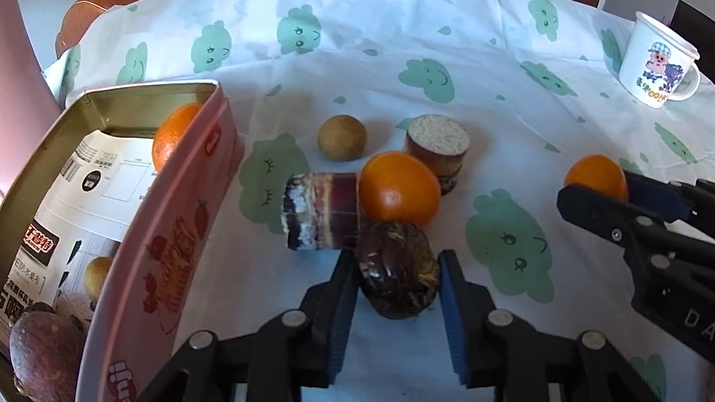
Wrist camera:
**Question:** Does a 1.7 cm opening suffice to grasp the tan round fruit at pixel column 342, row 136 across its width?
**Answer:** no

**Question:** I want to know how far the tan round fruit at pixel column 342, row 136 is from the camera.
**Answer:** about 17 cm

